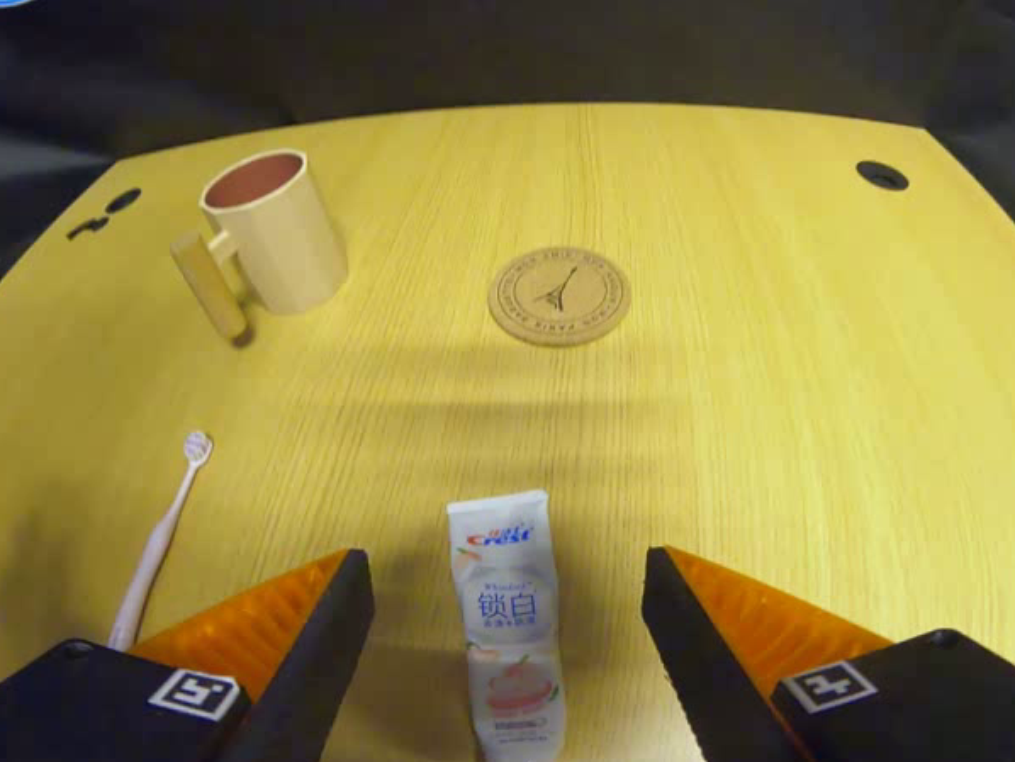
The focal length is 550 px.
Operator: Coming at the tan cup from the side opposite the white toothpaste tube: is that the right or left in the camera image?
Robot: left
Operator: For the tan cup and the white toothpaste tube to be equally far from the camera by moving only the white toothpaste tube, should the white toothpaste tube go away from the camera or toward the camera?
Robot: away from the camera
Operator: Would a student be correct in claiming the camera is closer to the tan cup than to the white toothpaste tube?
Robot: no
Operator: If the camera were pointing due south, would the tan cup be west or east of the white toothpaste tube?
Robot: east
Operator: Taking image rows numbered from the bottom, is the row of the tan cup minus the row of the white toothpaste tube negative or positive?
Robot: positive
